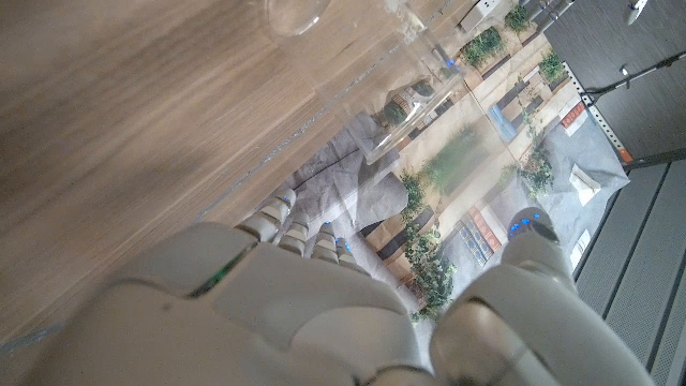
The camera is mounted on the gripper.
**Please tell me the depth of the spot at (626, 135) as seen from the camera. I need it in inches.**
Depth: 79 inches.

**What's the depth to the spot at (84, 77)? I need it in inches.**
About 4 inches from the camera.

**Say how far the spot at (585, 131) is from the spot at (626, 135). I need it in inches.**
About 67 inches.

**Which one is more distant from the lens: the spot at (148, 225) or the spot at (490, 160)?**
The spot at (490, 160) sits farther back.

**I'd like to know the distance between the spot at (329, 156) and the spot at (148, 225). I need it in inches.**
Looks like 19 inches.

